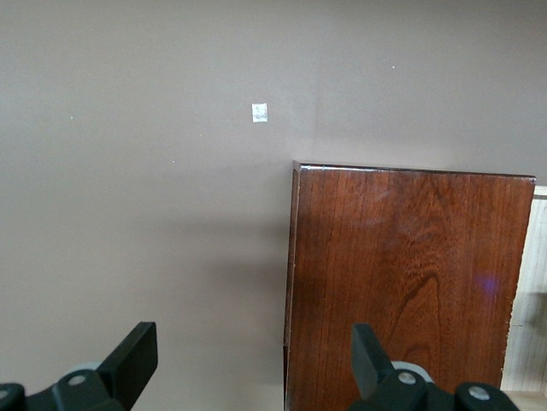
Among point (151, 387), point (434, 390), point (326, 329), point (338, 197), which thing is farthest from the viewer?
point (151, 387)

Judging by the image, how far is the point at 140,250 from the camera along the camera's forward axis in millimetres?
585

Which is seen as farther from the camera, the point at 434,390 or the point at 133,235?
the point at 133,235

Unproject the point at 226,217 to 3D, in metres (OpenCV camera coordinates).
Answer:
(-0.085, 0.015, 0.575)

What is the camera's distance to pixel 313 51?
53.3cm

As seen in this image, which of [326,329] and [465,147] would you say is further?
[465,147]

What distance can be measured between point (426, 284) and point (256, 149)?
1.084 feet

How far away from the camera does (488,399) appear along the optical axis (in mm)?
92

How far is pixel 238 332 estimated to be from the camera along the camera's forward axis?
23.93 inches

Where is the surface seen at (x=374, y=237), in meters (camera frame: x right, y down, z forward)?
(0.109, 0.031, 0.366)

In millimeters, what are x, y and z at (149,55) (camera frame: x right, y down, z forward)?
(-205, -250, 534)

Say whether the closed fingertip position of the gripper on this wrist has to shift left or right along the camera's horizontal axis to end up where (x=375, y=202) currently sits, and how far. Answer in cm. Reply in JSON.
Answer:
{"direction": "right", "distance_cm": 11.8}

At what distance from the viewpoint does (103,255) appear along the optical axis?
0.59 meters

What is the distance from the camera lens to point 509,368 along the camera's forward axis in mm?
492

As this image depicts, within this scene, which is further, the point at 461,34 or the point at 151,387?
the point at 151,387

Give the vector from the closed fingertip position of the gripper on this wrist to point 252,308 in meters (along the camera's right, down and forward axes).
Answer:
(-0.032, 0.118, 0.436)

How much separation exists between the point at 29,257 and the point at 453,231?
0.68 m

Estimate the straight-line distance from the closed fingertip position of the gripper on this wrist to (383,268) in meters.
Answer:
0.24

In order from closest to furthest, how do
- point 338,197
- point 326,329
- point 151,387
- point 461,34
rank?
point 338,197 → point 326,329 → point 461,34 → point 151,387

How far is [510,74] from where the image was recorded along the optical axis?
1.767 feet

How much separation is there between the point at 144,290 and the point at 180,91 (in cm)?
35.4

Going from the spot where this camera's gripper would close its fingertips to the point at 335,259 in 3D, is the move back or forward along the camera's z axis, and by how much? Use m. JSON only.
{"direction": "forward", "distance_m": 0.205}

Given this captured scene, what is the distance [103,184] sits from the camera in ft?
1.86

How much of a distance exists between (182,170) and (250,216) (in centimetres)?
13.9

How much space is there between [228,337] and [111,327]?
21.7 centimetres

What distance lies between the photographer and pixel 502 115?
0.55m

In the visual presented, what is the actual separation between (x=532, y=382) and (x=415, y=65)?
521 millimetres
